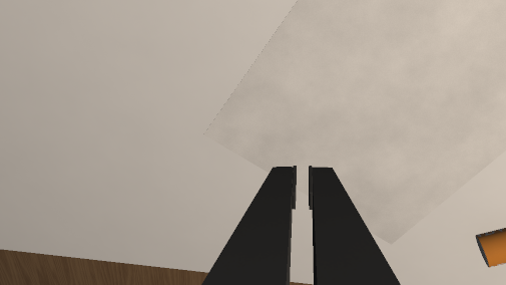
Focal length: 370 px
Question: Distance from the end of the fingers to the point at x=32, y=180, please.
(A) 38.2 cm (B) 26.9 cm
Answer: (A)

